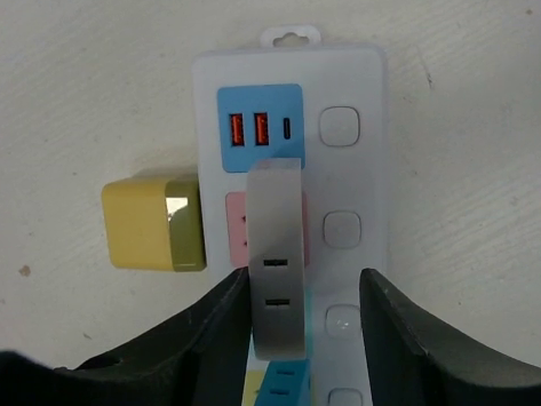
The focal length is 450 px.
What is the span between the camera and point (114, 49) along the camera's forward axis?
8.50 inches

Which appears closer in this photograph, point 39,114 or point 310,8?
point 310,8

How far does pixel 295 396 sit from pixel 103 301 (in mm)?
128

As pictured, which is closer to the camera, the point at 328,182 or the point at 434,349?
the point at 434,349

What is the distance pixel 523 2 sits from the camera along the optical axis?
7.21 inches

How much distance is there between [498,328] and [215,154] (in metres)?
0.16

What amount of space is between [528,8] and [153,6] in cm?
16.3

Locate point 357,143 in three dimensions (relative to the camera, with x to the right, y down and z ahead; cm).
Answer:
(3.3, -2.3, 17.2)

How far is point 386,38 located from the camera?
195 millimetres

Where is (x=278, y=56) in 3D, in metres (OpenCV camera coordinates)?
(0.003, -0.054, 0.170)

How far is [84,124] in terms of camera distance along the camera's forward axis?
8.87 inches

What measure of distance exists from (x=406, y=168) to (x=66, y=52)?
167mm

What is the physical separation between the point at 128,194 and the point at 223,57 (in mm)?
71

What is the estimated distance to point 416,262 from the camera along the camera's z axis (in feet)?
0.70

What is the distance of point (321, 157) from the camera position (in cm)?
17.5

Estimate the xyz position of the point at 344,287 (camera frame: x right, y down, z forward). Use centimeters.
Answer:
(3.1, 3.5, 18.3)

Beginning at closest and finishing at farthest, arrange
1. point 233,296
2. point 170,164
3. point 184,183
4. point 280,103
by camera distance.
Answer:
point 233,296
point 280,103
point 184,183
point 170,164

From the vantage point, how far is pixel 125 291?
240 millimetres

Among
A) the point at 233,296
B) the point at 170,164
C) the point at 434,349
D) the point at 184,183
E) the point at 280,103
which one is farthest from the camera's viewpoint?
the point at 170,164

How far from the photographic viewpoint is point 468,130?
19.7cm

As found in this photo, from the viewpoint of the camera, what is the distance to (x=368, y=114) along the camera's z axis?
169 mm

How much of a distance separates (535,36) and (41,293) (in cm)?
27.2

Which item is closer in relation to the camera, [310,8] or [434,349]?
[434,349]
